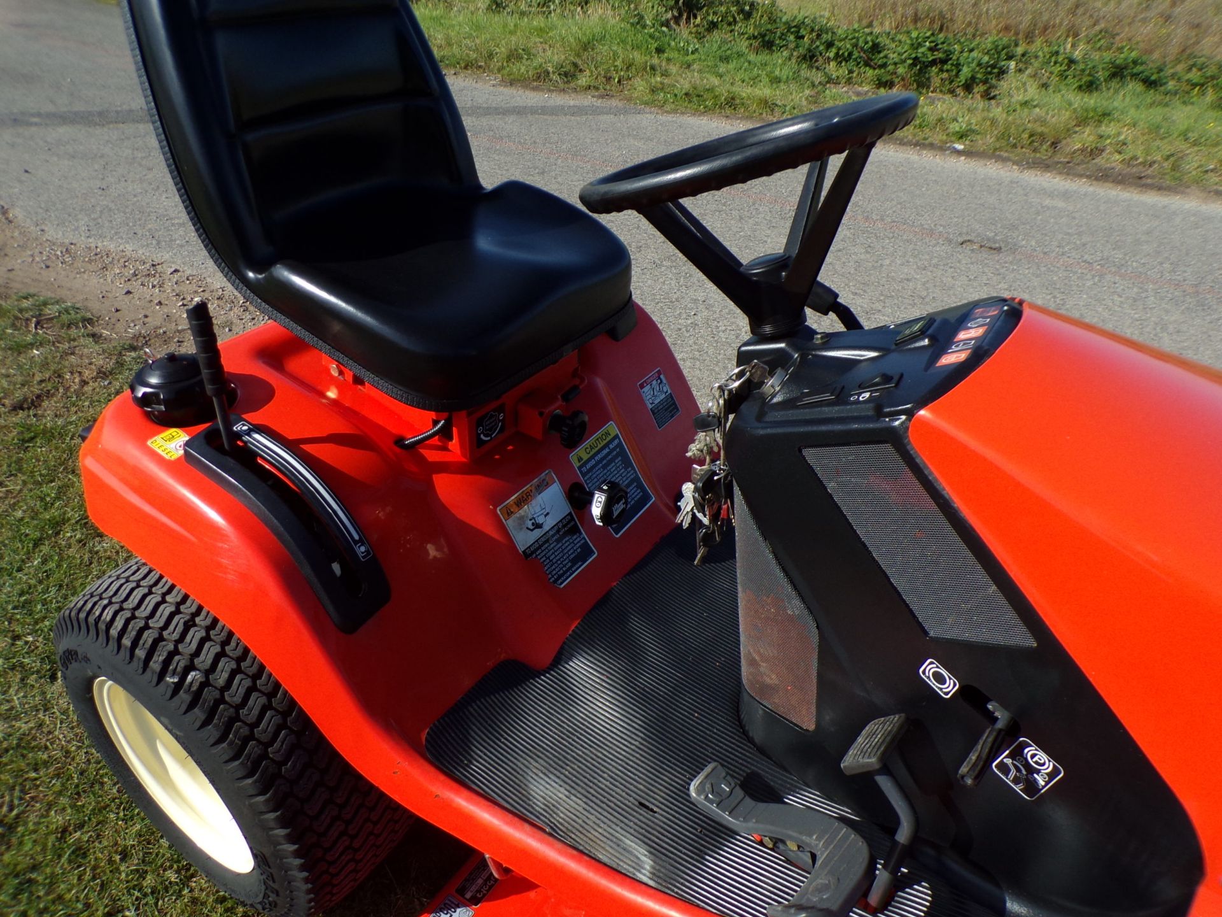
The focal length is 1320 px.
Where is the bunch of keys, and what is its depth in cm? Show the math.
Location: (714, 470)
Edges: (697, 565), (738, 367)
Span in the image = sqrt((738 - 697)**2 + (565 - 367)**2) = 202 px
Actual span ~ 21.6 cm
Depth = focal length * actual span / span in the image = 1320 * 21.6 / 202 = 141.1 cm
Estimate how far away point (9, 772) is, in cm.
185.8
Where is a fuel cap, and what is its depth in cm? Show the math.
Location: (171, 390)
Edges: (137, 369), (212, 414)
Span in the image = sqrt((212 - 137)**2 + (414 - 369)**2) = 87 px
Actual span ~ 10.3 cm
Depth = focal length * actual span / span in the image = 1320 * 10.3 / 87 = 156.3 cm
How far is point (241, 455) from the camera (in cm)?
152.2
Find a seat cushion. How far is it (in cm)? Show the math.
Location: (457, 292)
Edges: (274, 311), (629, 270)
Span in the image = sqrt((629 - 274)**2 + (311 - 270)**2) = 357 px
Actual span ~ 43.6 cm
Depth = focal length * actual span / span in the image = 1320 * 43.6 / 357 = 161.2 cm
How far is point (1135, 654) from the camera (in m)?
1.124
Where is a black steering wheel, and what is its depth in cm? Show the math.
Location: (750, 154)
Edges: (582, 200), (916, 103)
Span in the image = sqrt((916 - 582)**2 + (200 - 103)**2) = 348 px
Actual span ~ 34.0 cm
Depth = focal length * actual span / span in the image = 1320 * 34.0 / 348 = 129.0 cm
